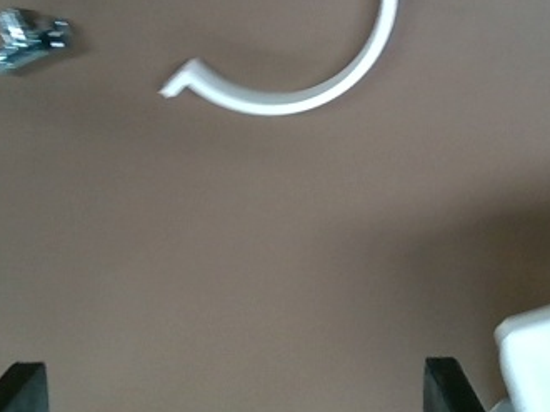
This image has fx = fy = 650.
Q: tell me up or down in the wrist image to point at the white C-shaped clip
A: To be aimed dead at the white C-shaped clip, I should move in my camera view up.
Q: Looking at the image, is the white C-shaped clip situated on the gripper's left or right?
A: Horizontally, the white C-shaped clip is offset from the gripper to the left.
Q: What's the approach-axis offset to the white C-shaped clip from the fingertips?
A: Only counting the approach direction, the white C-shaped clip is forward of the fingertip plane by 27.8 centimeters.
